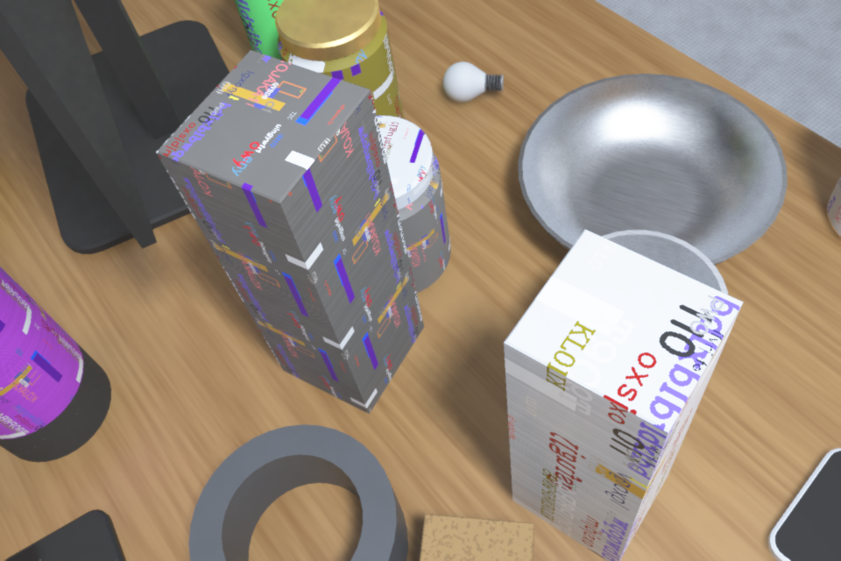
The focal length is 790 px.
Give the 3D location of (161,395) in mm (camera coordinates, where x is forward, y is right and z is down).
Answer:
(521, -171, 76)

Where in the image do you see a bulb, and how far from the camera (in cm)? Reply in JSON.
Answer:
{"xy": [469, 81], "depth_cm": 61.2}

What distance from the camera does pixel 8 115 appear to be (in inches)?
27.24

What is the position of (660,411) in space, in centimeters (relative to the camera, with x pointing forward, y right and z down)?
(27.4, 8.3, 4.5)

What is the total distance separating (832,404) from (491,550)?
22.7 cm

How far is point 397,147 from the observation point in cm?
47.3

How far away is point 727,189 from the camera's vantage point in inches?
21.55

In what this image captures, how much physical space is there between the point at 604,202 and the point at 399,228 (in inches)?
7.65

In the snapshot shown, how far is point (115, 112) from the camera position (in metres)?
0.663

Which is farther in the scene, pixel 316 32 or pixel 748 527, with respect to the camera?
pixel 316 32

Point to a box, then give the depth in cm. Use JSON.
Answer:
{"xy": [607, 387], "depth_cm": 28.1}

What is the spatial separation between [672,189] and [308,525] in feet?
1.101

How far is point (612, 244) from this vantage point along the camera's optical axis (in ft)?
1.029

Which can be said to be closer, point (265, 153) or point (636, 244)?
point (265, 153)

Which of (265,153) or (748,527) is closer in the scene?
(265,153)

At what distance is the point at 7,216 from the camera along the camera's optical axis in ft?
2.053

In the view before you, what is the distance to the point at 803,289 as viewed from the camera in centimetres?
50.9

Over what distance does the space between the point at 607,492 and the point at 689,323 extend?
0.327ft

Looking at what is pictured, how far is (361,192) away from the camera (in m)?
0.377
